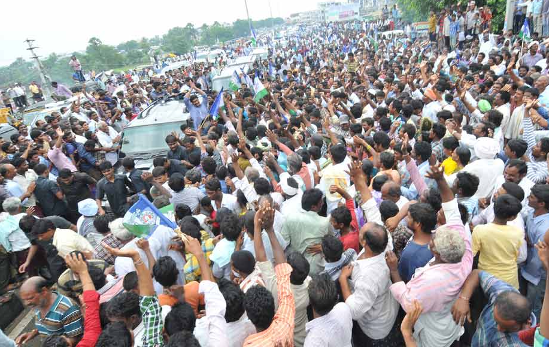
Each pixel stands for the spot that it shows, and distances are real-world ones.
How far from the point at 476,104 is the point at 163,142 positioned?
6.44 meters

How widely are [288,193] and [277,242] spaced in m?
1.33

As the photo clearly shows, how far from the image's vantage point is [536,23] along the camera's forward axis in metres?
13.0

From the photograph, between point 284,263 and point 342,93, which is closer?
point 284,263

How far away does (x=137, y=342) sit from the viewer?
2.39 meters

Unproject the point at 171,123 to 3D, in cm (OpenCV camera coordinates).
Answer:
(-239, -117, 805)

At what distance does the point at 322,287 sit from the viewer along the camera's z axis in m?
2.23

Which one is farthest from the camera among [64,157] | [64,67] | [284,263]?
[64,67]

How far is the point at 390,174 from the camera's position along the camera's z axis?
156 inches

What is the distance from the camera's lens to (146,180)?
453cm

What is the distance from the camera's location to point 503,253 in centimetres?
266

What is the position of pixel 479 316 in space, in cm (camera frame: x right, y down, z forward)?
(145, 101, 245)

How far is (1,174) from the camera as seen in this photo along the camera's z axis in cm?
573

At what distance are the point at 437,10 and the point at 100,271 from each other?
24.6m

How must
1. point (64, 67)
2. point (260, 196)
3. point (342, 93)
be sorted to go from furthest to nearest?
point (64, 67)
point (342, 93)
point (260, 196)

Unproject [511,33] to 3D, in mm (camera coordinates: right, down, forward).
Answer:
(8589, -5076, 12532)

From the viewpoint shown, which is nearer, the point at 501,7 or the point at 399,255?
the point at 399,255

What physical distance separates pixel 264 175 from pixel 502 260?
9.40 feet

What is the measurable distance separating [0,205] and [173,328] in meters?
4.15

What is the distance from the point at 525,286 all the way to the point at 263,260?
8.01ft

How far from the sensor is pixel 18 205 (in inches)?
184

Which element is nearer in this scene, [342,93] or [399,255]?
[399,255]

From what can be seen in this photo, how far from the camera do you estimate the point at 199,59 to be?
32.9 meters
